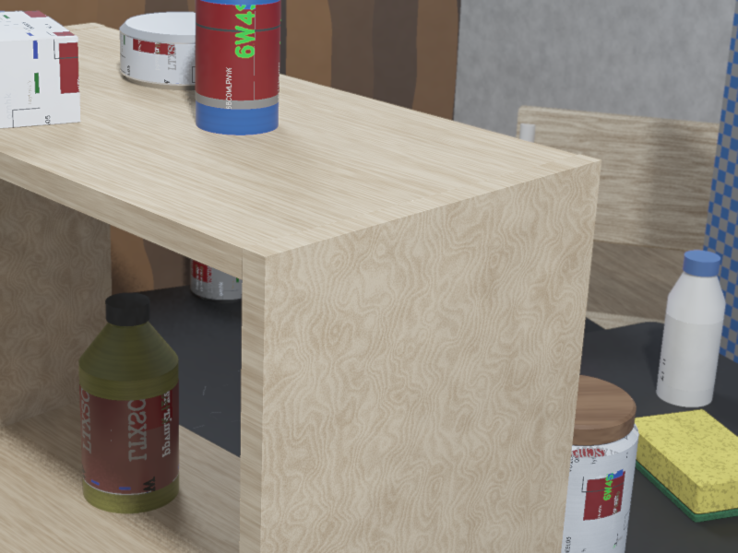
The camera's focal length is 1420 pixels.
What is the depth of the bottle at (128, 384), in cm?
99.4
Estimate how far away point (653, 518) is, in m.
1.044
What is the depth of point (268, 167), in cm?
74.1
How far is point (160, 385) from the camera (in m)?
0.970
